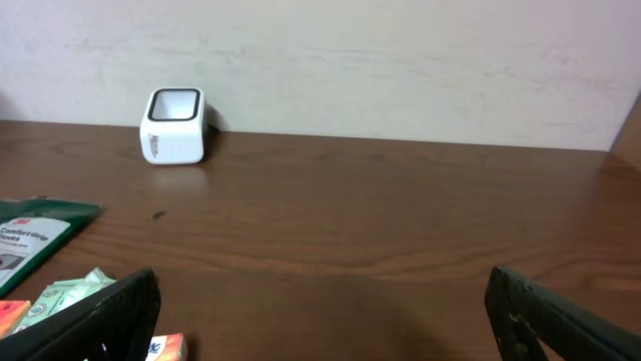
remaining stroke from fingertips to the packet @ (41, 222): 0.22 m.
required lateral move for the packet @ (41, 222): Left.
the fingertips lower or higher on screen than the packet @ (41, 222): Lower.
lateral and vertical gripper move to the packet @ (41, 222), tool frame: 0.30 m left, 0.12 m down.
